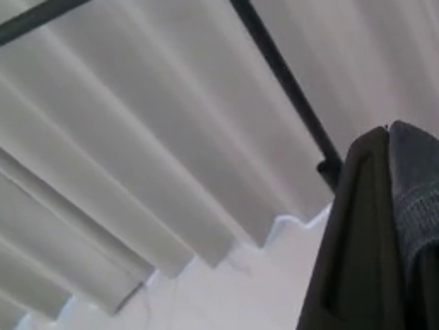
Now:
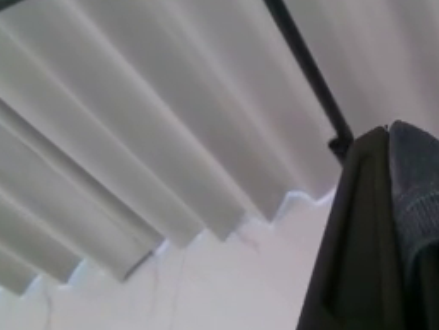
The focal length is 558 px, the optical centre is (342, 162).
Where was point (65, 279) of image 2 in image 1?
[55, 316]
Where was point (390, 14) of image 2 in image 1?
[371, 38]
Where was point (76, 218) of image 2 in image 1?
[65, 252]
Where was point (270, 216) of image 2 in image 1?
[261, 241]
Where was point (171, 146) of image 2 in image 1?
[160, 176]
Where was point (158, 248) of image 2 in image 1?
[148, 279]
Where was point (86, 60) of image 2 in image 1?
[72, 95]
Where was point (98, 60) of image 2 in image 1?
[84, 95]
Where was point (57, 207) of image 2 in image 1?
[46, 243]
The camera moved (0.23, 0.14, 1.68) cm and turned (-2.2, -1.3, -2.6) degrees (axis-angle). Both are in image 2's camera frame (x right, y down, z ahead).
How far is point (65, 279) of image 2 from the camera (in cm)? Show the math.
Match in image 1: (55, 316)
Lens distortion: small
With the camera's turn undone = (55, 316) rotated by (2.2, 1.3, 2.6) degrees = (67, 279)
Disparity in x = 67 - 65 = 2 px, too small to triangulate
Depth by eye ≈ 197.8 cm
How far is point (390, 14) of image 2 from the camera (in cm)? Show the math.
Match in image 1: (371, 38)
Lens distortion: small
With the camera's turn undone = (371, 38) rotated by (2.2, 1.3, 2.6) degrees = (390, 17)
Disparity in y = 17 - 14 = 3 px, too small to triangulate
Depth by eye ≈ 132.2 cm
